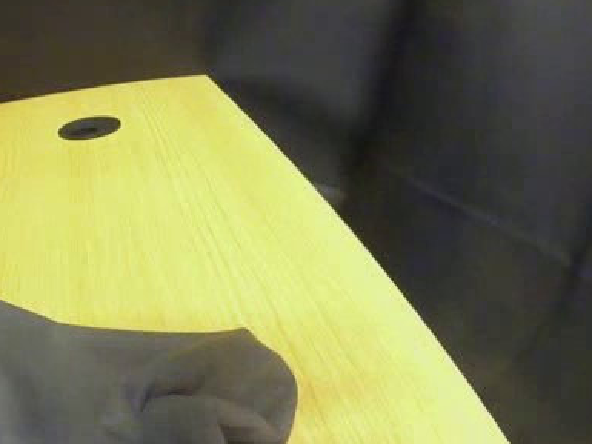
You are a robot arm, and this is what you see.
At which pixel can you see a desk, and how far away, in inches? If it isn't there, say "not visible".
(192, 228), 9.9 inches
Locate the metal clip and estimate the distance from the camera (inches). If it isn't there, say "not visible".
not visible
